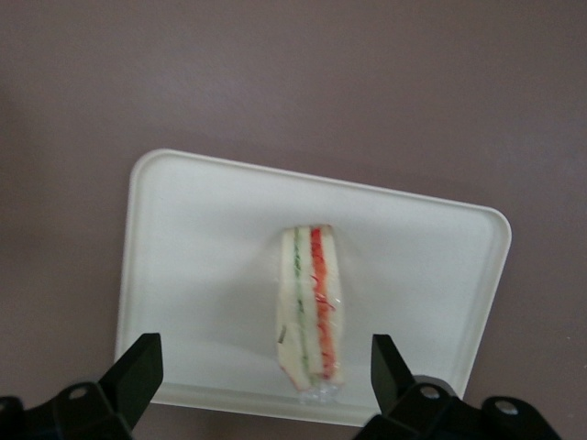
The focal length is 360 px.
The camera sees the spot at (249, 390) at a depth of 39.0 cm.
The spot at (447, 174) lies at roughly 35.3 cm from the camera.
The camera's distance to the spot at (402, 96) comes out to 33.6 cm.
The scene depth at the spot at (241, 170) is 34.1 cm.
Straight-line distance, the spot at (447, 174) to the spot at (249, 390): 31.0 cm.
